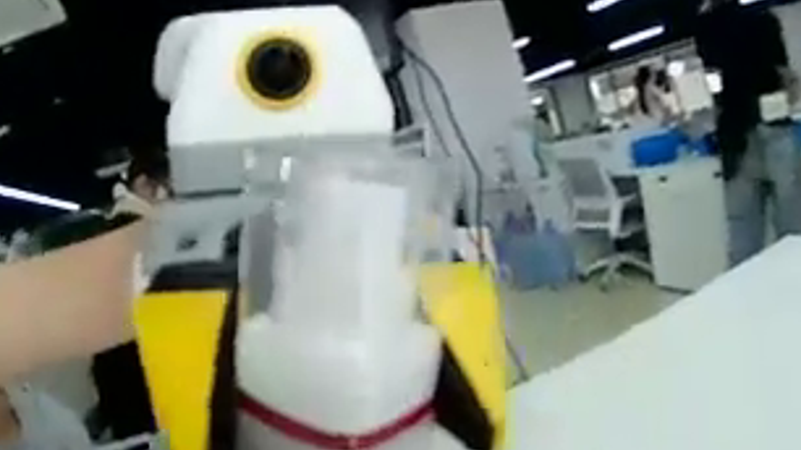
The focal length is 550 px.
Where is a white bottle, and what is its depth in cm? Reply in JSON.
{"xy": [341, 354], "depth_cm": 7.9}
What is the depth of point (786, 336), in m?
0.539
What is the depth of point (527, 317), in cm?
316.6
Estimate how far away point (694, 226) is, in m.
2.438
